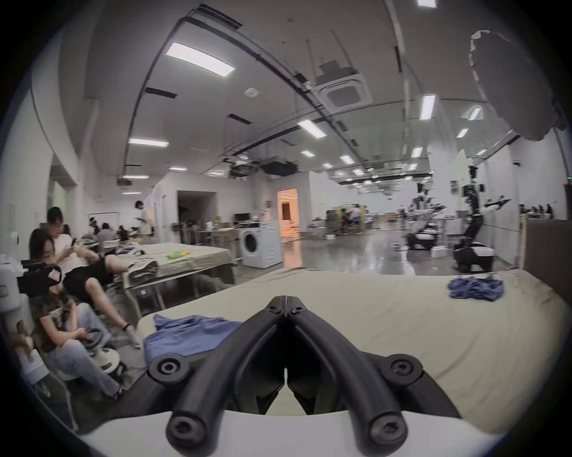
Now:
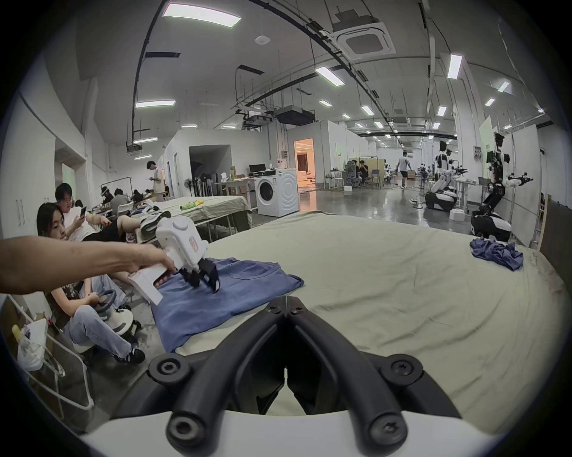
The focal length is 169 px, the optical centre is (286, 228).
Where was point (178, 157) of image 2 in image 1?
[165, 199]
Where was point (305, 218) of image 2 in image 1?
[289, 275]
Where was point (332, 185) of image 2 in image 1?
[315, 234]
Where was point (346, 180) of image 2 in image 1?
[328, 229]
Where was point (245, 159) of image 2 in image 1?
[231, 207]
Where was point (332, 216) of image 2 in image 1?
[315, 271]
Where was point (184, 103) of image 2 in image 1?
[175, 146]
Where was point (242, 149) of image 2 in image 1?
[228, 197]
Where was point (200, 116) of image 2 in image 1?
[189, 160]
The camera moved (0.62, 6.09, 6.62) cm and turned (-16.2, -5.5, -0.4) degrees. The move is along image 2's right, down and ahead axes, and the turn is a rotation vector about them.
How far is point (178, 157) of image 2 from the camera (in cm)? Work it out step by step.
In image 1: (165, 199)
Lens distortion: too large to triangulate
Depth ≈ 531.4 cm
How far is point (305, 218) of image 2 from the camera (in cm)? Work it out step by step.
In image 1: (289, 275)
Lens distortion: small
With the camera's turn undone = (289, 275) rotated by (16.2, 5.5, 0.4) degrees = (305, 226)
Parallax in y = 226 − 218 = 8 px, too small to triangulate
Depth ≈ 113.9 cm
